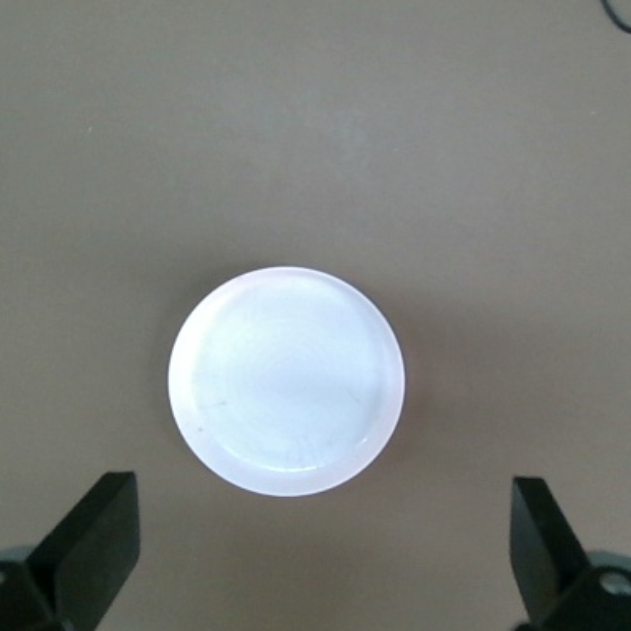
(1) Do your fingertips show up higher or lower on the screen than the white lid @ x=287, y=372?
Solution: lower
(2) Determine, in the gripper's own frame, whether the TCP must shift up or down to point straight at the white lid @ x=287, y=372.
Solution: down
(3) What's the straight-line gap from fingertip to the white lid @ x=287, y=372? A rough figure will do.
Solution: 35 cm
